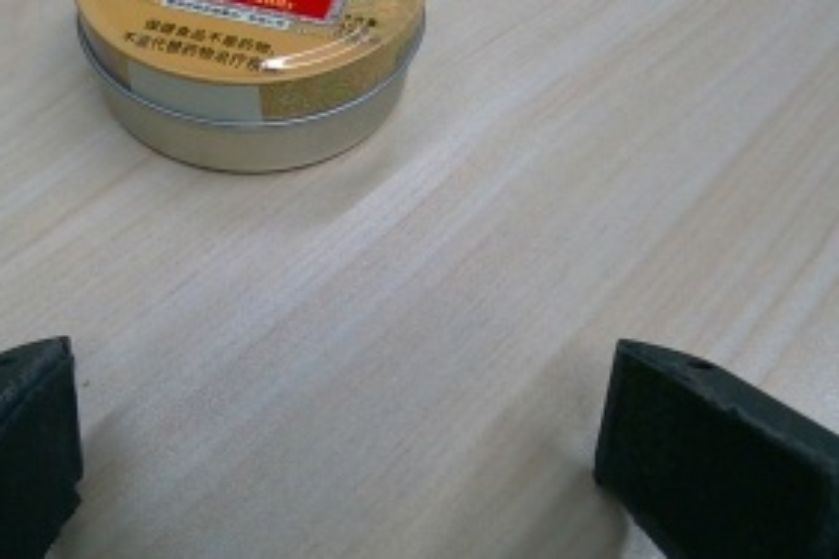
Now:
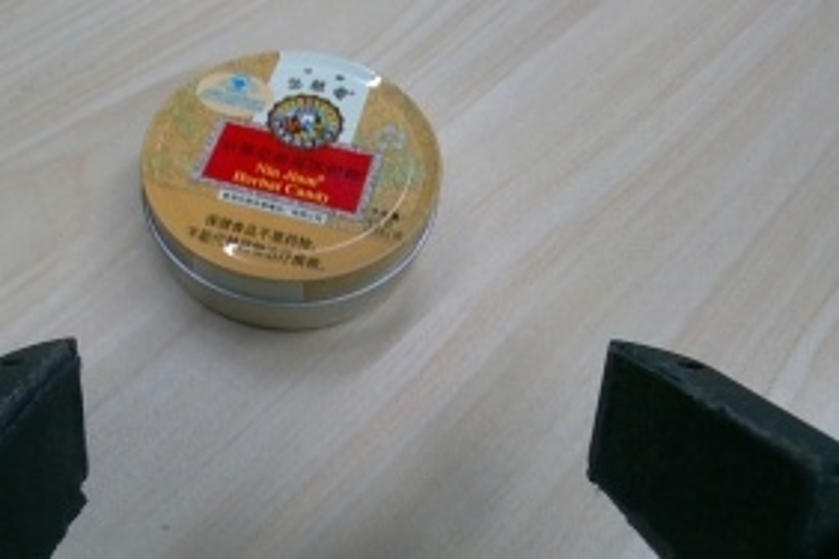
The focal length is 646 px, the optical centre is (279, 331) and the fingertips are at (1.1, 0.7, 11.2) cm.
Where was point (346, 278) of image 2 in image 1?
[311, 84]
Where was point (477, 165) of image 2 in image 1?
[472, 14]
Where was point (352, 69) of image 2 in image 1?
out of view
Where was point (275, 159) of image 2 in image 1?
out of view
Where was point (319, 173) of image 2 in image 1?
out of view
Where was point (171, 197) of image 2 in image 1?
[105, 3]
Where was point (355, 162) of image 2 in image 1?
out of view
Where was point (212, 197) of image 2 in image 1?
[154, 3]
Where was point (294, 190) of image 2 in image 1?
out of view
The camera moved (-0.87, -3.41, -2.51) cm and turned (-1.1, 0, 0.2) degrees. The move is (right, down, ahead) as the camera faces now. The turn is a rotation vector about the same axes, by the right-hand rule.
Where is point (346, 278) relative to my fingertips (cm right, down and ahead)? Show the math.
Match in image 1: (311, 84)
Lens distortion: small
Corrected for the turn = (311, 84) rotated by (1.1, 0, -0.2) degrees = (310, 70)
Parallax in y = 70 - 278 = -208 px
Pixels from centre = 70 - 331 = -261 px
Depth = (focal length · move down - pixels from centre · move ahead) / parallax = (646 · (-3.41) - (-261) · (-2.51)) / (-208) = (-2202.86 - 655.11) / (-208) = -2857.97 / (-208) = 13.7 cm
Right of the camera = (x - centre x) · depth / focal length = (346 - 279) · 13.7 / 646 = 1.4 cm
Down from the camera = (y - centre y) · depth / focal length = (278 - 331) · 13.7 / 646 = -1.1 cm
From the fingertips = (right, down, depth) - fingertips = (1.4, -1.1, 13.7) - (1.1, 0.7, 11.2) = (0.3, -1.8, 2.5) cm
Would the fingertips close on that exact spot? no
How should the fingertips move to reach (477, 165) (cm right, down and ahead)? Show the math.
Match in image 1: (472, 14)
Lens distortion: small
Corrected for the turn = (472, 14) rotated by (1.1, 0, -0.2) degrees = (473, -2)
Parallax in y = -2 - 165 = -167 px
Pixels from centre = -2 - 331 = -333 px
Depth = (focal length · move down - pixels from centre · move ahead) / parallax = (646 · (-3.41) - (-333) · (-2.51)) / (-167) = (-2202.86 - 835.83) / (-167) = -3038.69 / (-167) = 18.2 cm
Right of the camera = (x - centre x) · depth / focal length = (477 - 279) · 18.2 / 646 = 5.6 cm
Down from the camera = (y - centre y) · depth / focal length = (165 - 331) · 18.2 / 646 = -4.7 cm
From the fingertips = (right, down, depth) - fingertips = (5.6, -4.7, 18.2) - (1.1, 0.7, 11.2) = (4.5, -5.4, 7.0) cm
Would the fingertips close on that exact spot? no
